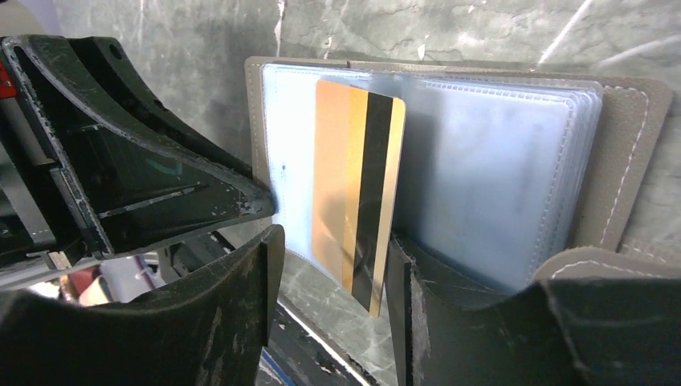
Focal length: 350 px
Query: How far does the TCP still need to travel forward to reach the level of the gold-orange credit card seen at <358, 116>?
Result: 0.020 meters
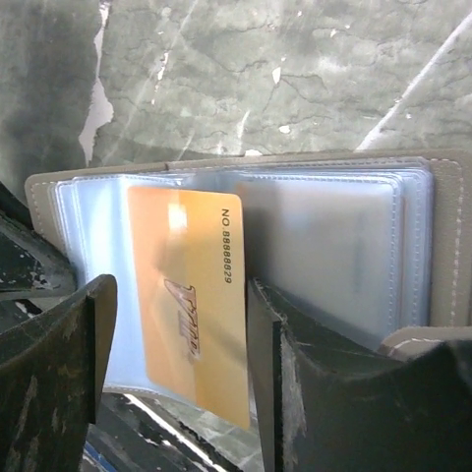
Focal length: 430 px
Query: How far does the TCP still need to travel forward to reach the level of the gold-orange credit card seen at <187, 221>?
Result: 0.018 meters
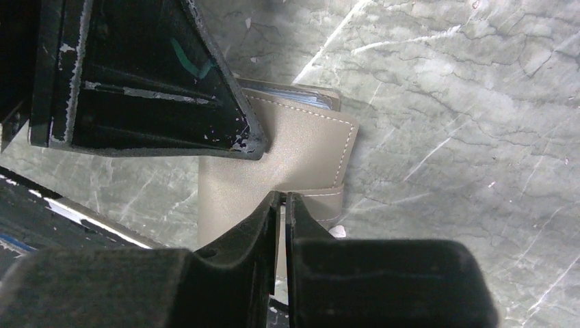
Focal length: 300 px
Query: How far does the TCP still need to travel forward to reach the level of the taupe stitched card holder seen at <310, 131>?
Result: 0.024 meters
